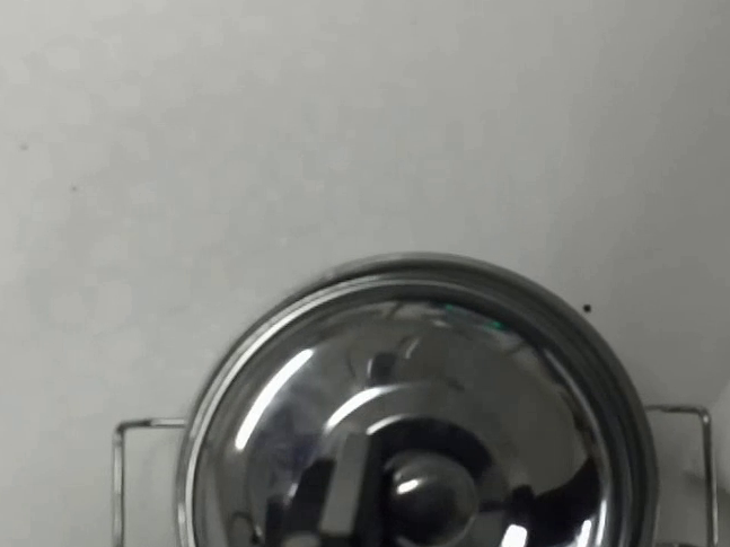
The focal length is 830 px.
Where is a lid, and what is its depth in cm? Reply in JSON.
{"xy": [423, 352], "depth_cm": 18.2}
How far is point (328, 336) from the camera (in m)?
0.18
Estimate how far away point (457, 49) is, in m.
0.21
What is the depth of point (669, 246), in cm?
21.8
